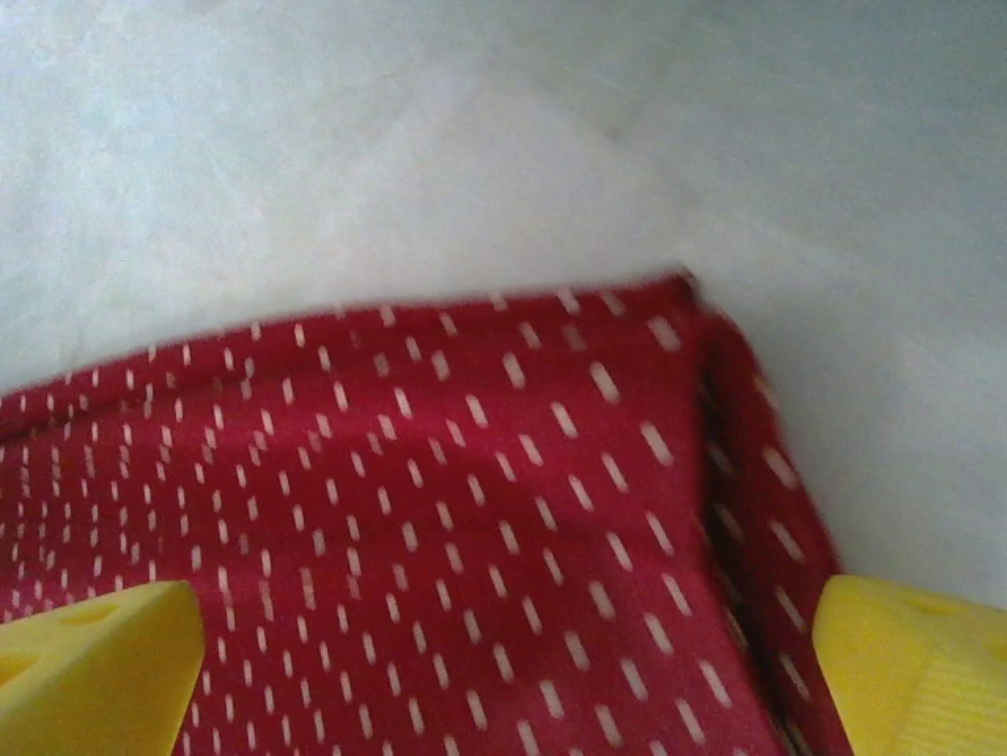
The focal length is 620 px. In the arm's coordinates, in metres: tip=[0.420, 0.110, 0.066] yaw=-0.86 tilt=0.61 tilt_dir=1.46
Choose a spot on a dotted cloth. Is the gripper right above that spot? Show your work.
Dotted cloth: pixel (494, 526)
Going straight down, the gripper lands at: (594, 538)
Offset right in the picture ≈ -0.025 m
Offset up in the picture ≈ -0.001 m
Picture right, in the arm's axes = (cos(yaw), sin(yaw)) = (cos(-0.86), sin(-0.86)) = (0.652, -0.758)
Picture up, in the arm's axes = (-sin(yaw), cos(yaw)) = (0.758, 0.652)
Move = offset right * picture right + offset up * picture up = -0.025 * (0.652, -0.758) + (-0.001) * (0.758, 0.652) = (-0.017, 0.018) m
New position = tip + move = (0.420, 0.110) + (-0.017, 0.018) = (0.403, 0.128) m
Length of the move = sqrt((-0.017)^2 + 0.018^2) = 0.025 m
Lined up (within 0.02 m)? 0.025 >= 0.02, so no
